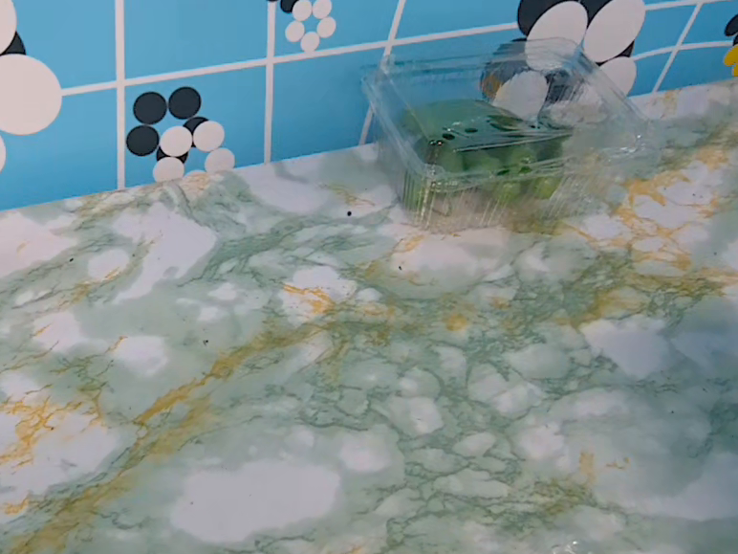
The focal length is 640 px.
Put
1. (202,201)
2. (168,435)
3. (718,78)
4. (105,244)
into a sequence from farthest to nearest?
(718,78)
(202,201)
(105,244)
(168,435)

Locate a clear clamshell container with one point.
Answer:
(482, 143)

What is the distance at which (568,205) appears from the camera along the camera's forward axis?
50.5 centimetres

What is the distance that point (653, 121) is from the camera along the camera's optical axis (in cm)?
60.5

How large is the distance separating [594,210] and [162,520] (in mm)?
367

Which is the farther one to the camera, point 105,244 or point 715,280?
point 715,280

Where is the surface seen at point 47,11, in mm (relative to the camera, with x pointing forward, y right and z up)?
(373, -203, 159)

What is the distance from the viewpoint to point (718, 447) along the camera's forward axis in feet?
1.278

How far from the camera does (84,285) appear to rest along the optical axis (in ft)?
1.268

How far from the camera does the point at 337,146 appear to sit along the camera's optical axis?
0.551 meters

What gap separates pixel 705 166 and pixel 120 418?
479 mm

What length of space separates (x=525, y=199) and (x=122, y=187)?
11.62 inches

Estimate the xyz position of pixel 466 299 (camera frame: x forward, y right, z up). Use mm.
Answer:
(432, 57, -13)

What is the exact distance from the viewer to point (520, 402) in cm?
38.6

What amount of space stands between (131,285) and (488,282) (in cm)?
23.2

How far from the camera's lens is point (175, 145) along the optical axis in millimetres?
478

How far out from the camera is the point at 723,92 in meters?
0.654

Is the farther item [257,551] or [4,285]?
[4,285]
